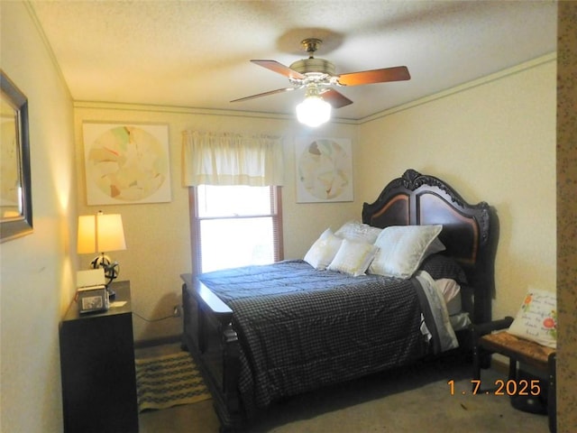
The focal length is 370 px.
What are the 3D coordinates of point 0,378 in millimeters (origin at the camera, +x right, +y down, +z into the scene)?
(-862, 485, 1104)

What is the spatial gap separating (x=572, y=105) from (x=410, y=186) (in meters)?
3.22

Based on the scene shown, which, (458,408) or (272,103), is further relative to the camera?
(272,103)

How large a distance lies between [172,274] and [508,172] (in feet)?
10.6

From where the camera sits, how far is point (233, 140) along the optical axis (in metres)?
3.96

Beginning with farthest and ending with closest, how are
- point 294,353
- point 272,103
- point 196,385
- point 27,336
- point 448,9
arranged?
point 272,103 → point 196,385 → point 294,353 → point 448,9 → point 27,336

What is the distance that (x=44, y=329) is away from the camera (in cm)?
174

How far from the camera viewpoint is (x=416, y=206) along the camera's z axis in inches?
142

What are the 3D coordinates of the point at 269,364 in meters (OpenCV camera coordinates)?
(-0.12, 0.91, 2.27)

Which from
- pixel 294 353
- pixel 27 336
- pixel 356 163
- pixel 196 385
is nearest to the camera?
pixel 27 336

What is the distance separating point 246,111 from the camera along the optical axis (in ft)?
13.3

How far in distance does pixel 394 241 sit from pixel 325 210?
1384 millimetres

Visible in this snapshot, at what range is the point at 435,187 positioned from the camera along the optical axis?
11.1ft

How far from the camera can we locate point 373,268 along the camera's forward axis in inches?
125

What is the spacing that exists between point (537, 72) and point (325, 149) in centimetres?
225

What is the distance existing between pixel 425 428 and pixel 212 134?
10.4ft

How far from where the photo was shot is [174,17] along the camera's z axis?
1946 mm

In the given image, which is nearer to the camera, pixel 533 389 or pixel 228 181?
pixel 533 389

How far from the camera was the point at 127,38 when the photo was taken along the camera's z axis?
7.13ft

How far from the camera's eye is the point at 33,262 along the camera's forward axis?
1614 millimetres

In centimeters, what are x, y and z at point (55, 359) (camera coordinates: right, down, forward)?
(-124, 76, 195)

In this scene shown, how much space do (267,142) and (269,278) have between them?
5.43ft

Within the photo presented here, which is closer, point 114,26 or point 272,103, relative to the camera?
point 114,26
